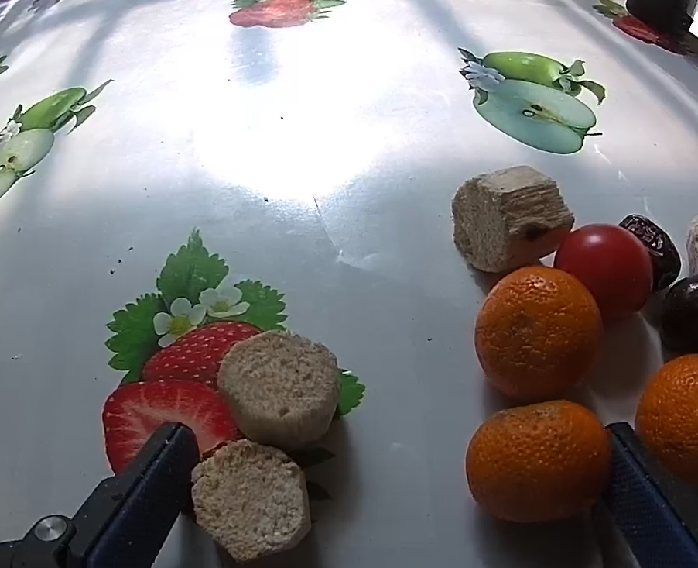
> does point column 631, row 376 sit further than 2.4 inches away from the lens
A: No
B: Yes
B
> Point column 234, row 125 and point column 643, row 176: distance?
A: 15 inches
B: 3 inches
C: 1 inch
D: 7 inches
D
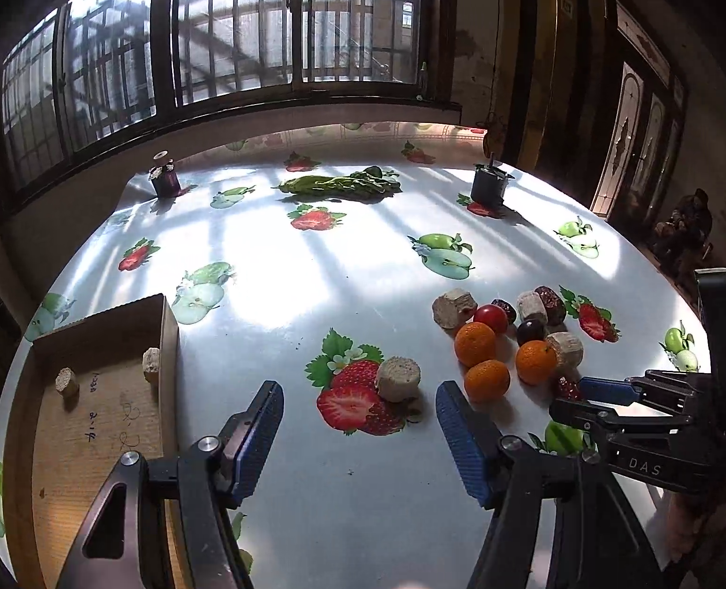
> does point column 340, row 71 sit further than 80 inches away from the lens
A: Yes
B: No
B
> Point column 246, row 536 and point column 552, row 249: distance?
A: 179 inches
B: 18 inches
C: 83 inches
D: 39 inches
B
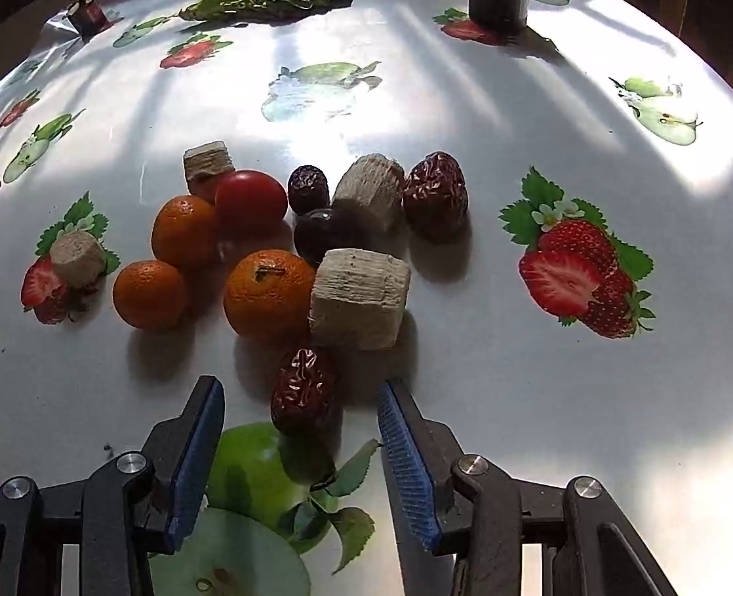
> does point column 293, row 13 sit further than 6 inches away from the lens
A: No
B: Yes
B
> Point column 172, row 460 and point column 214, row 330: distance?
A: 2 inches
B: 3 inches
B
